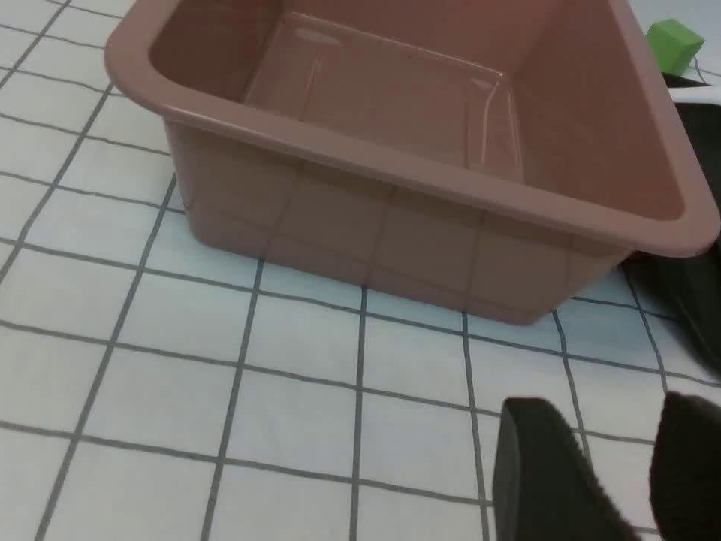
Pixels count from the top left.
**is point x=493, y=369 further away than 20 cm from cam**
Yes

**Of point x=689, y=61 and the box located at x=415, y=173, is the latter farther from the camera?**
No

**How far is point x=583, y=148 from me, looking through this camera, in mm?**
350 mm

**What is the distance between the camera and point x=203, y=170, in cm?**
24.9 cm

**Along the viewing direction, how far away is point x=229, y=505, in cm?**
21.9 cm

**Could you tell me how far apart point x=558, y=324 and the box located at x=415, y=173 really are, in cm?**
13.7 cm

